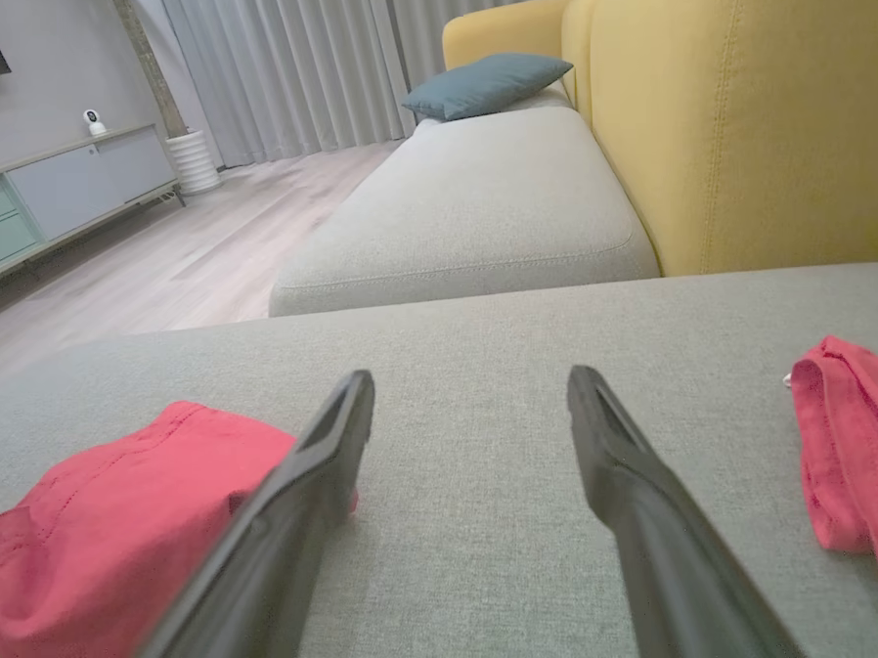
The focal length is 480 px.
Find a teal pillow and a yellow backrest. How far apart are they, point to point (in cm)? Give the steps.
Teal pillow: pixel (469, 92), depth ≈ 154.2 cm
Yellow backrest: pixel (800, 84), depth ≈ 42.2 cm
Gap across the image ≈ 64.6 cm
Depth gap = 154.2 − 42.2 = 112.0 cm
Straight-line distance = √(gap across the image² + depth gap²) = √(64.6² + 112.0²) = 129.3 cm
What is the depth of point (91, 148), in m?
2.335
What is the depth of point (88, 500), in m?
0.213
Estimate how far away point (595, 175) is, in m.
0.813
